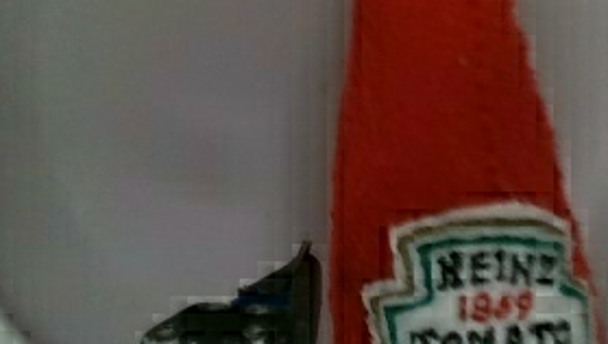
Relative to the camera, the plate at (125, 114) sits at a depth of 0.223 m.
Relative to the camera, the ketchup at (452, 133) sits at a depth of 0.177 m.
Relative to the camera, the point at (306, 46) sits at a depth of 0.219 m.
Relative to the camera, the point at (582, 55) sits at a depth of 0.214 m.
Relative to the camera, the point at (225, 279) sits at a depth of 0.222 m.
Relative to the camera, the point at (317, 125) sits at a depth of 0.219 m.
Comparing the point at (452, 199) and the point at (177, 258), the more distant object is the point at (177, 258).
